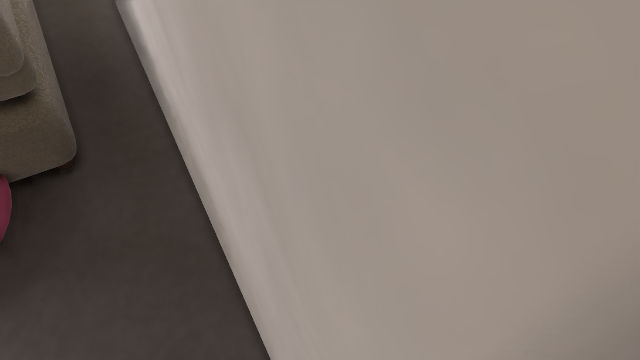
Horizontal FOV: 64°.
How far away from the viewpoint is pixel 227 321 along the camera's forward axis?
5.754ft

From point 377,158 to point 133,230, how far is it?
1.808 m

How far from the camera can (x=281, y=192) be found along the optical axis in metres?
0.556

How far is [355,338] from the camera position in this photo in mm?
489

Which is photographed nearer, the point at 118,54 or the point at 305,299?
the point at 305,299

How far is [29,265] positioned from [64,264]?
4.79 inches

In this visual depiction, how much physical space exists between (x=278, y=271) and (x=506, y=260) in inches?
24.23

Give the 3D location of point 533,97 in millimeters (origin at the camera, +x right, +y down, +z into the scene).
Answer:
(66, -26, 158)

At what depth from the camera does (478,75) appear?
179 mm

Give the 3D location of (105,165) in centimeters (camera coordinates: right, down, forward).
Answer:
(-87.1, -5.9, 207.7)

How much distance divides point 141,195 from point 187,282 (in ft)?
1.390

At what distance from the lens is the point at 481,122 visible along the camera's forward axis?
18.7 cm

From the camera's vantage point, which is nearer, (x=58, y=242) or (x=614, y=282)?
(x=614, y=282)

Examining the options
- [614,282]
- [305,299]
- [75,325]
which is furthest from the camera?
[75,325]

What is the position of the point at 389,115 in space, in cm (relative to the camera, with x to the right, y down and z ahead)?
(3.4, -3.2, 25.2)

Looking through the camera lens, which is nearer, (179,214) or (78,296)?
(78,296)

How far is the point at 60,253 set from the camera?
186.2 cm

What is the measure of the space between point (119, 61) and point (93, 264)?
1.028 m

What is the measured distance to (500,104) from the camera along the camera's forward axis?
17.4cm

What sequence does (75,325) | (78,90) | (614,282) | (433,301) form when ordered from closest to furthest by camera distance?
1. (614,282)
2. (433,301)
3. (75,325)
4. (78,90)

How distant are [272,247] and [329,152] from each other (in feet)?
1.402

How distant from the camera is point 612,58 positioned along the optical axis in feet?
0.421

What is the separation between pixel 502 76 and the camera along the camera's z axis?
0.550 ft
